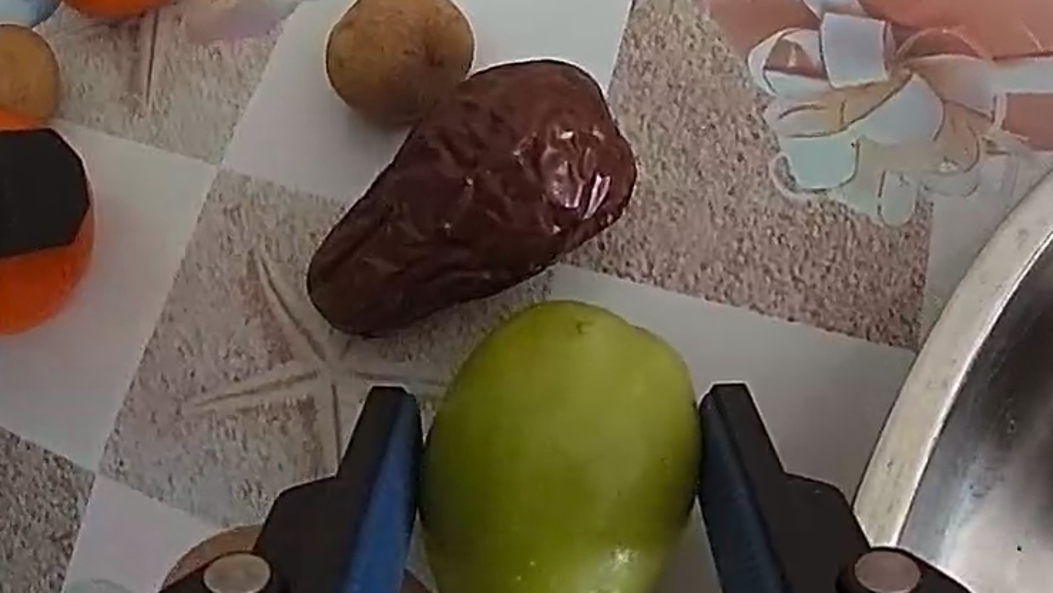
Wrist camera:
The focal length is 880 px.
**If you scatter-plot the objects' pixel coordinates on matplotlib's default y-up axes without inverting them, which of the green fruit @ (560,533) or the loose date is plotted lower?**
the loose date

**Compared with the green fruit @ (560,533), does the loose date have more room between it and the photo's bottom edge?**
yes

